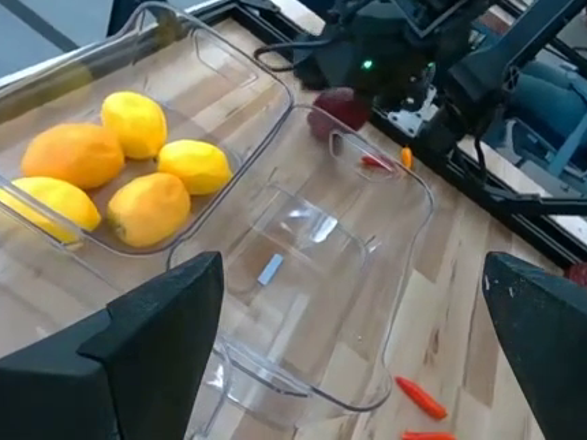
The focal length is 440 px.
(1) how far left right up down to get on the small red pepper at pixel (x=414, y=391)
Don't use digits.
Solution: eight centimetres to the right; twenty-six centimetres down
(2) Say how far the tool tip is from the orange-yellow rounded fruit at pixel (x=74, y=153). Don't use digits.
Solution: thirty-one centimetres
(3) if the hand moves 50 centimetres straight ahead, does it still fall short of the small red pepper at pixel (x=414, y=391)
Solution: no
